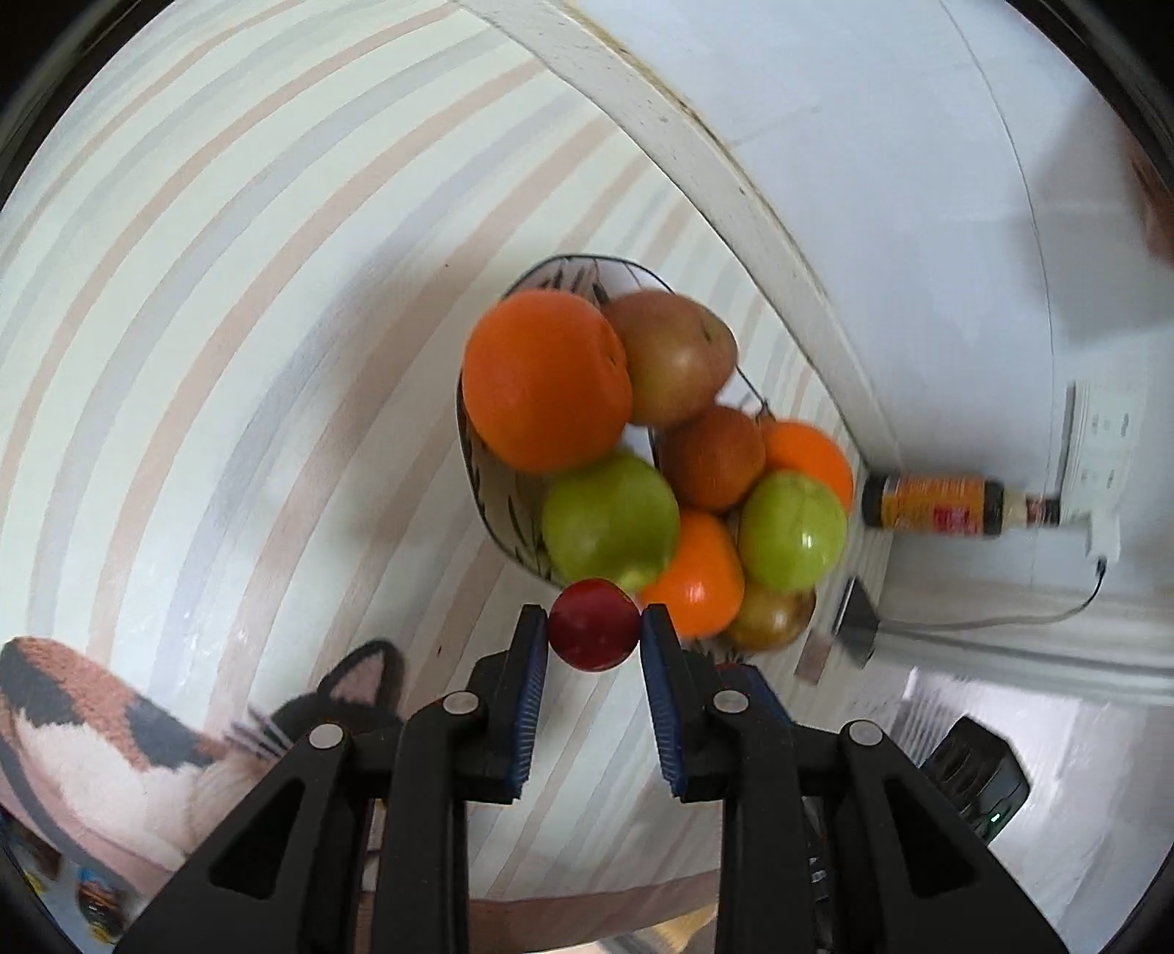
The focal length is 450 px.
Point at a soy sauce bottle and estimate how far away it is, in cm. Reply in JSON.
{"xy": [894, 501], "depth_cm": 41.6}
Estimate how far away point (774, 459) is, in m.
0.227
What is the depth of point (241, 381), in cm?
12.7
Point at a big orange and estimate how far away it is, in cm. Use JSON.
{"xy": [544, 376], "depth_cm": 12.8}
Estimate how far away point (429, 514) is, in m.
0.177
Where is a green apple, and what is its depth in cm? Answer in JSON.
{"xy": [609, 514], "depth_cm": 15.6}
